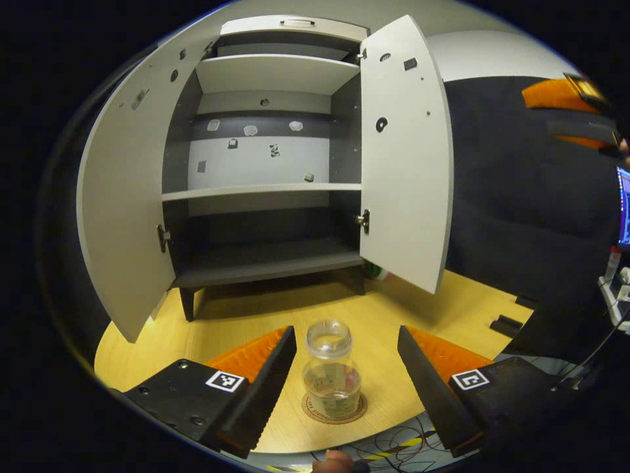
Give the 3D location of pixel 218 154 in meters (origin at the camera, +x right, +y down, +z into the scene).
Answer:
(-0.324, -0.299, 0.590)

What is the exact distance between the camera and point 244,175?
0.638 metres

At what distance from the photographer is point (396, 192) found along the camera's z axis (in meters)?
0.358

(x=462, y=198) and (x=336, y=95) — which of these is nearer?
(x=336, y=95)

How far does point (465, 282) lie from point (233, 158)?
0.888m

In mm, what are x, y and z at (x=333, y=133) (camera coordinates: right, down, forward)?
(52, -404, 641)

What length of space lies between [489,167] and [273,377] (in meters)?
1.156

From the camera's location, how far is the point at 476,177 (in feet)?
2.465

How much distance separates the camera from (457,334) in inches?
12.61

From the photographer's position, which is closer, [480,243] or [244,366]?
[244,366]

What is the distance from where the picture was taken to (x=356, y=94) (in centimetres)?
46.1

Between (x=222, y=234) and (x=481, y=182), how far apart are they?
44.33 inches

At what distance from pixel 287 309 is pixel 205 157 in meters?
0.577

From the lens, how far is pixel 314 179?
2.340ft

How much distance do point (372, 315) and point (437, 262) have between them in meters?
0.243

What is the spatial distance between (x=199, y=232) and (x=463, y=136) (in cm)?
128.6

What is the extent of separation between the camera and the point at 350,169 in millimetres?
550

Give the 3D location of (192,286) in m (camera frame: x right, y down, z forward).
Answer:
(-0.269, 0.117, 0.389)

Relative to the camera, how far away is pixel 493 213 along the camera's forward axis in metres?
0.732

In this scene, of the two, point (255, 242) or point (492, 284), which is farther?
point (492, 284)

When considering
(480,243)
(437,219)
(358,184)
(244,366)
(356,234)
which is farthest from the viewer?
(480,243)

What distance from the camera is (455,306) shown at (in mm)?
421

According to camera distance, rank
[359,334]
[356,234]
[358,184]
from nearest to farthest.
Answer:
[359,334], [358,184], [356,234]
